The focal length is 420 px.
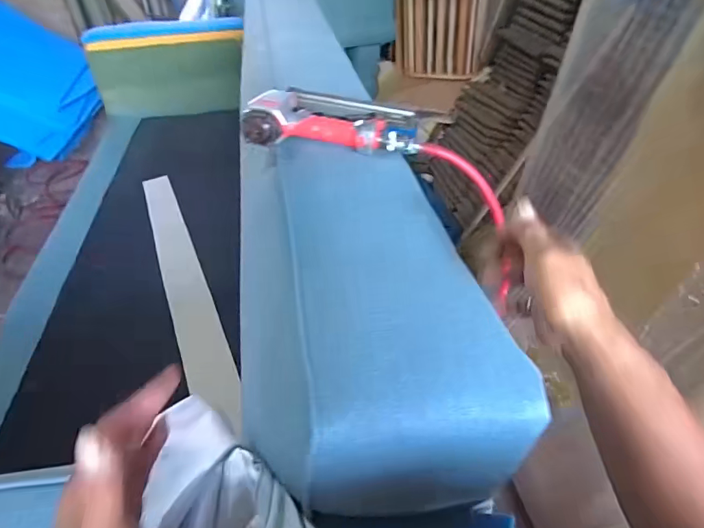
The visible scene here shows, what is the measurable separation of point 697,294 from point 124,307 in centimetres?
109.0

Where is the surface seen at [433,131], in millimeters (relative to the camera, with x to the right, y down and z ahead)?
(502, -813, 2565)

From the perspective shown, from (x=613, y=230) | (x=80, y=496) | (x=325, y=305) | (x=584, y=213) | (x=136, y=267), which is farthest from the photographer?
(x=136, y=267)

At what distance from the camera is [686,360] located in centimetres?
68.3

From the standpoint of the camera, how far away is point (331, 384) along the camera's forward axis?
0.29 meters

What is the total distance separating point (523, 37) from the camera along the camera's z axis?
2275 mm

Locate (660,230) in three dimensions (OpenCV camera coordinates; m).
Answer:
(0.500, -0.054, 0.679)

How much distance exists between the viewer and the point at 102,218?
4.199 feet

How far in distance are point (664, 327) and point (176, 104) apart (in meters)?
1.89

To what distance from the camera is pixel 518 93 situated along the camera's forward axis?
7.698ft

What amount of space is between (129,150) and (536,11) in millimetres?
2091

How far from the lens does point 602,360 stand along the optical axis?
0.31 metres

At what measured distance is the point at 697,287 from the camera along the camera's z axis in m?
0.65

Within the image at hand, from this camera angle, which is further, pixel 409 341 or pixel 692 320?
pixel 692 320

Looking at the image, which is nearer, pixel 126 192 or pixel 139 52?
pixel 126 192

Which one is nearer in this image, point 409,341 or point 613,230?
point 409,341

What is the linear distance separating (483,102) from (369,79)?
664 mm

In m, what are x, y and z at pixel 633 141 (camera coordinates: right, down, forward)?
(0.502, -0.218, 0.745)

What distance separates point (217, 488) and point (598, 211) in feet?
2.63

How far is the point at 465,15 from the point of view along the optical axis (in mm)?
2458

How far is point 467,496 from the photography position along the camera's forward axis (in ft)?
1.00

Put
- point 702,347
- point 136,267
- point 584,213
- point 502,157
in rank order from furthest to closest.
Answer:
1. point 502,157
2. point 136,267
3. point 584,213
4. point 702,347

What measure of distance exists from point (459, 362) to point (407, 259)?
0.11 metres
